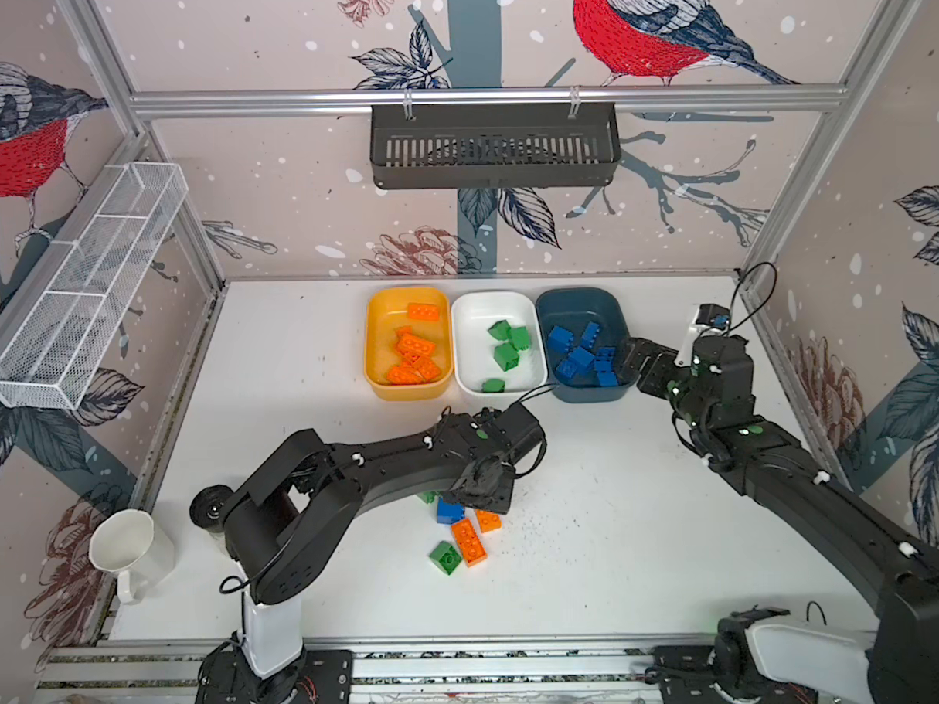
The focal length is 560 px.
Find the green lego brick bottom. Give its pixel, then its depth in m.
(443, 551), 0.839 m
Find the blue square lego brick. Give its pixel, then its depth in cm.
(560, 339), 108.8 cm
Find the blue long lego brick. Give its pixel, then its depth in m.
(591, 331), 1.099 m
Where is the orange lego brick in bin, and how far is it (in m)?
(416, 311), 1.159 m
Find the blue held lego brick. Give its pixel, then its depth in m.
(580, 369), 1.054 m
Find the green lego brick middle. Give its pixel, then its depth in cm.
(521, 336), 108.7 cm
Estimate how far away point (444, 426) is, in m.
0.647
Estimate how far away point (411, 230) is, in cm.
119.6
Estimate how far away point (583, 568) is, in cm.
84.8
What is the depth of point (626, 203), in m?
1.147
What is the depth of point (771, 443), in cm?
60.6
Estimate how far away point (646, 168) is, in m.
1.086
